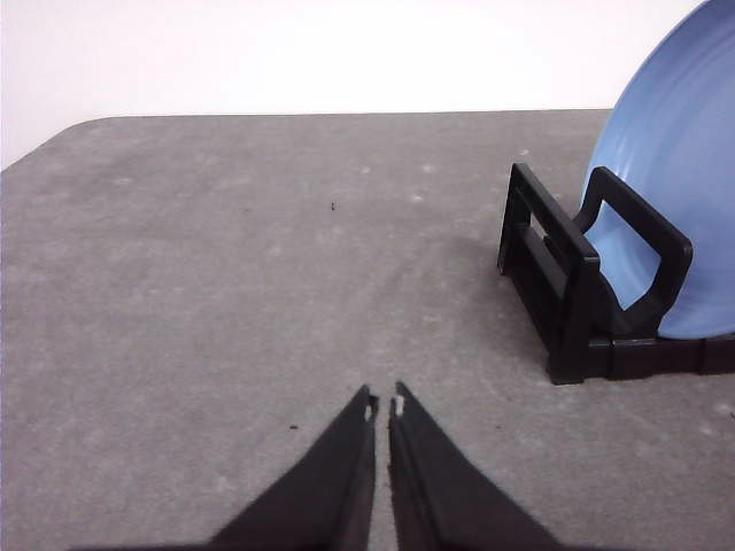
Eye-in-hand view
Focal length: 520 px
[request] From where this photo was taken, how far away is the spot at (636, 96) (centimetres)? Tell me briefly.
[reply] Seen from the camera, the spot at (636, 96) lies at a depth of 35.4 cm.
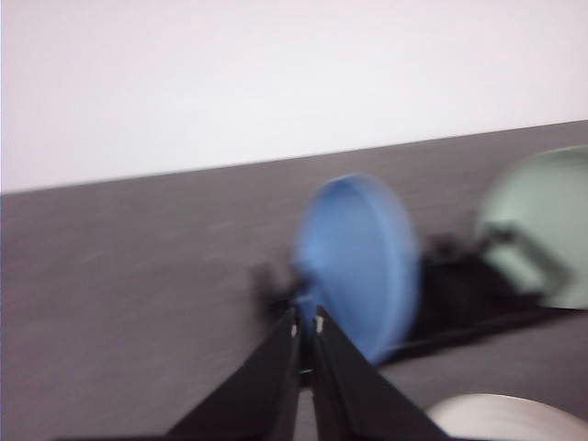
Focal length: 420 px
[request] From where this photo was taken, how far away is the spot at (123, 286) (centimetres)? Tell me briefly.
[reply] Seen from the camera, the spot at (123, 286) lies at a depth of 56.8 cm.
